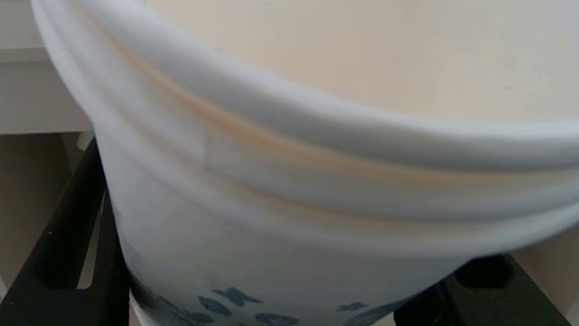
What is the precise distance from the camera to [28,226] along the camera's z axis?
748mm

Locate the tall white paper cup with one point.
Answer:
(336, 109)

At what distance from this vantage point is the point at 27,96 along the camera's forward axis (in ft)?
1.525

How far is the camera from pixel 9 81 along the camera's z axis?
451mm

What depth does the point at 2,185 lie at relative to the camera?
663 millimetres

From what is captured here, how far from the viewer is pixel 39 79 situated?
45.3cm
